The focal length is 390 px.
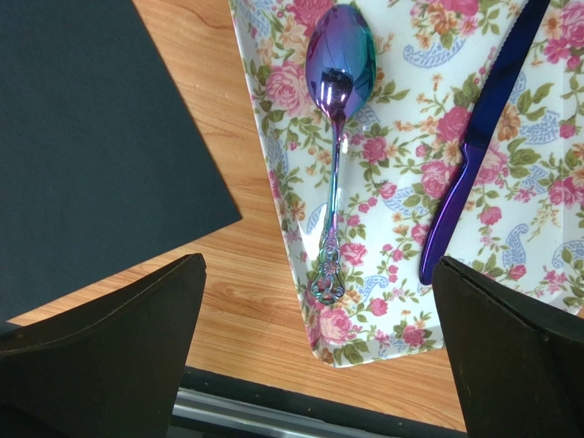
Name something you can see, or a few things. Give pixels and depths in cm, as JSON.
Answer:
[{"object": "iridescent spoon", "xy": [333, 164], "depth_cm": 25.4}, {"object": "knife", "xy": [477, 146], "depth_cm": 25.6}]

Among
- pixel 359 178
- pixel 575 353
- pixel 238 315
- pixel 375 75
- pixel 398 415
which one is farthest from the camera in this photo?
pixel 398 415

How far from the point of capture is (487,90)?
0.247m

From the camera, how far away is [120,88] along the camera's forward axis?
25.7cm

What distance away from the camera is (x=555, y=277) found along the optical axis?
0.294 m

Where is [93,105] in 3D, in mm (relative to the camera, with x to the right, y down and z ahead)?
(-127, -73, 260)

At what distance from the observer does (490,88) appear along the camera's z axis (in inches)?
9.71

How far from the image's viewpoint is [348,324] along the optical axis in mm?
306

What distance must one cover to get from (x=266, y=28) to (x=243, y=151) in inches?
3.09

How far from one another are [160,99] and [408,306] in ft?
0.762

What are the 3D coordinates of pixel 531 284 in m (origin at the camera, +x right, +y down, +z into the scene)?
(0.189, 0.051, 0.295)

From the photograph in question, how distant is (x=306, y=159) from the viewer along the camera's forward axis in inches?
10.48

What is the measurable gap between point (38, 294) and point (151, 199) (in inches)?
4.58

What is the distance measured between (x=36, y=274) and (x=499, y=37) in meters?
0.359

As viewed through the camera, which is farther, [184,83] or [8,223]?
[8,223]

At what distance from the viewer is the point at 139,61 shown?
0.252m

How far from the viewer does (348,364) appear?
301 mm

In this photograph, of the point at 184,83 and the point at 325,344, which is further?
the point at 325,344
